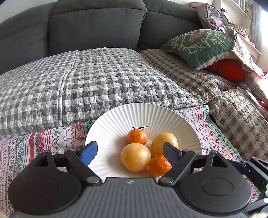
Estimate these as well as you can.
How much distance separates the camera from the green snowflake cushion at pixel <201, 45>?
Answer: 37.7 cm
How much distance separates the camera from point <51, 31>?
Answer: 51.7 cm
How much distance separates the camera from the white ribbed bowl at pixel <117, 117>?
Answer: 26.3 cm
How much distance separates the camera from the dark grey sofa at pixel <97, 25>?
Answer: 54.7 cm
